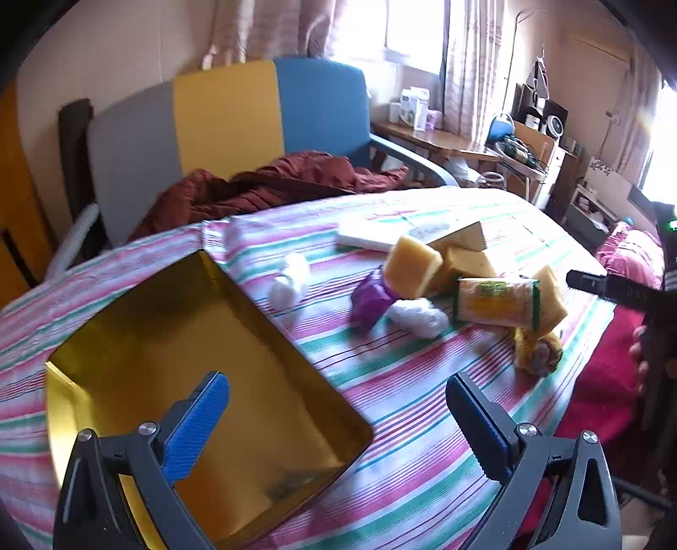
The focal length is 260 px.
Checking: how far is the maroon jacket near (262, 186) from my camera right now? Write numbers in words.
Fifty-two centimetres.

Taking 19 centimetres as the threshold, is the snack bag near (497, 303) beyond it from the camera?
Yes.

What is the distance between the camera and the gold-lined open box near (205, 338)? Write numbers in words.
Twenty-six centimetres.

what depth is the purple packet near (370, 298) at
Write numbers in words.
Twenty-five centimetres.

Please determine how far apart the snack bag near (497, 303) and point (119, 353) are. Write numbers in words.
Forty-four centimetres.

From where this photo was taken, how far away is point (428, 316)? Write numbers in words.
Twenty-six centimetres.

